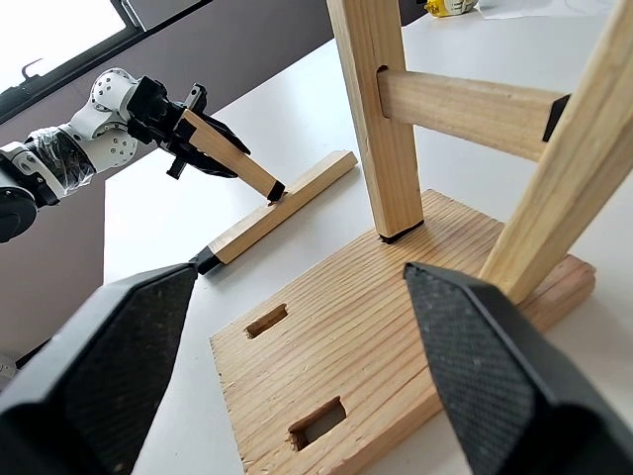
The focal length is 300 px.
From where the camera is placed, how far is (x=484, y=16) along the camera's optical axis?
0.556 metres

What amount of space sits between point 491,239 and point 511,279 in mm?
75

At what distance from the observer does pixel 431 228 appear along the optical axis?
23.9 cm

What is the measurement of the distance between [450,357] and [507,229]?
8.6 cm

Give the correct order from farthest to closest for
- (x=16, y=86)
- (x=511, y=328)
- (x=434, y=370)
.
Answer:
(x=16, y=86)
(x=434, y=370)
(x=511, y=328)

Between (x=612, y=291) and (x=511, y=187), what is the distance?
118mm

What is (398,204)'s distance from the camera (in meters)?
0.227

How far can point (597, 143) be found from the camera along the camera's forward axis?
0.089m

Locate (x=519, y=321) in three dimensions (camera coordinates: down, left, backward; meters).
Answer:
(0.014, -0.044, -0.064)

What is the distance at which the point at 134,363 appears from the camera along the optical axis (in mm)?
71

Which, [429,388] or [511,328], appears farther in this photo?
[429,388]

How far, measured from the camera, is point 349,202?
0.345m

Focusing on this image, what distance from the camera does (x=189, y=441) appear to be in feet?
0.738

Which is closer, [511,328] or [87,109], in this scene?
[511,328]

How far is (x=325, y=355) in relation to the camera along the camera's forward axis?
20.1 cm

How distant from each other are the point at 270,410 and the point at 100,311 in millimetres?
151

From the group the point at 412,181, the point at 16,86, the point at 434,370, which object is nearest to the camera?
the point at 434,370

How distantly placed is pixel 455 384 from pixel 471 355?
1.2 cm

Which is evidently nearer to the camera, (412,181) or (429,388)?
(429,388)

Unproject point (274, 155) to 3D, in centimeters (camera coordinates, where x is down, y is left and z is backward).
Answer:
(-16.1, 5.9, -49.1)

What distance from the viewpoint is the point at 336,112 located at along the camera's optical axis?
20.38 inches

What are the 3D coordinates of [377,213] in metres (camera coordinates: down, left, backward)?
(-0.032, -0.053, -0.237)

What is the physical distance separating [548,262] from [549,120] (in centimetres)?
6.5
